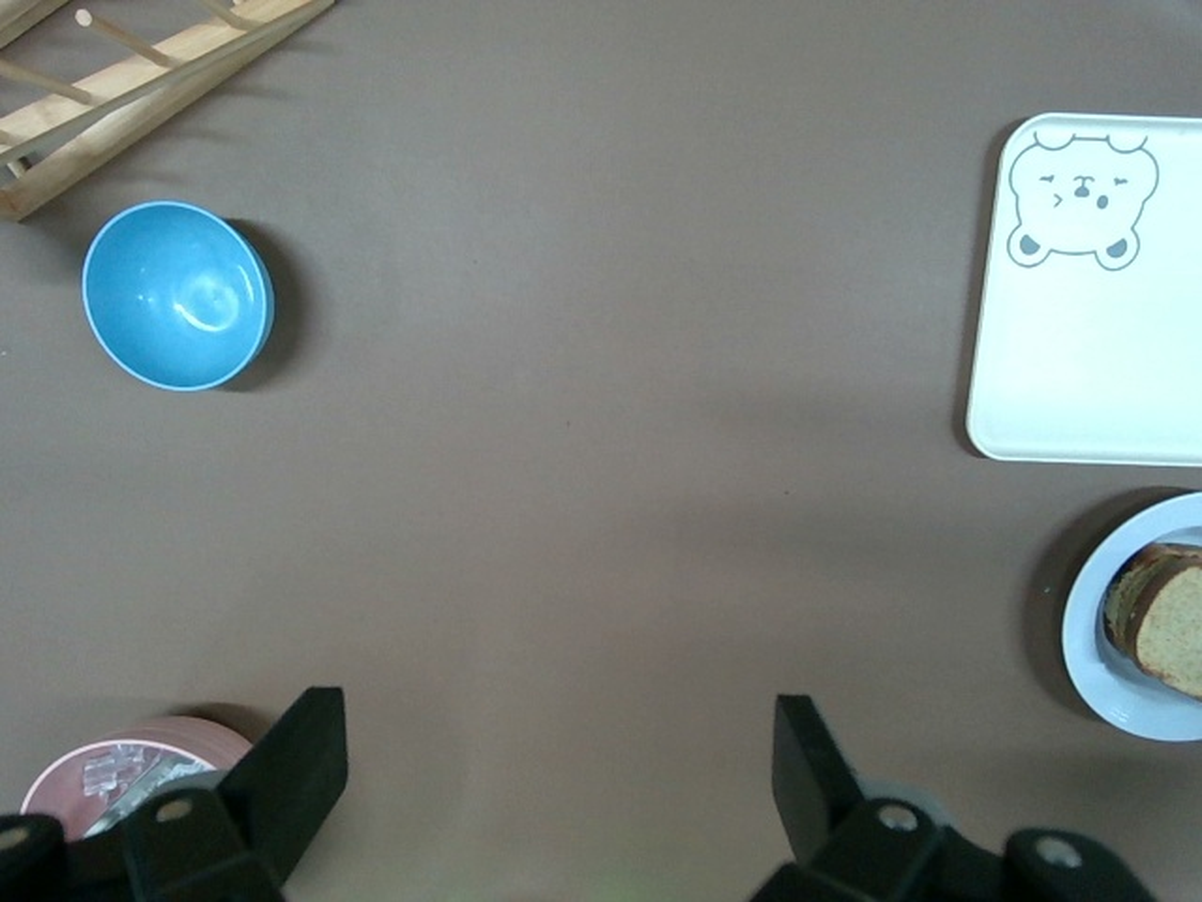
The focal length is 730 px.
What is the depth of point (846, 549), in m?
0.616
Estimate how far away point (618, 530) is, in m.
0.612
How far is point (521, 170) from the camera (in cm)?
55.8
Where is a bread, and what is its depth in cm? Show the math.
Location: (1154, 600)
Opposite edges: (1153, 544), (1153, 675)
Apparent size = 675 - 544 = 131 px
Real size ≈ 10.5 cm
Depth = focal length × real size / apparent size = 730 × 10.5 / 131 = 58.5 cm
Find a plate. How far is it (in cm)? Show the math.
Location: (1086, 361)
Opposite edges: (1083, 460), (1096, 117)
Apparent size = √((1096 - 1083)² + (460 - 117)²) = 343 px
Real size ≈ 26.7 cm
Depth = focal length × real size / apparent size = 730 × 26.7 / 343 = 56.8 cm
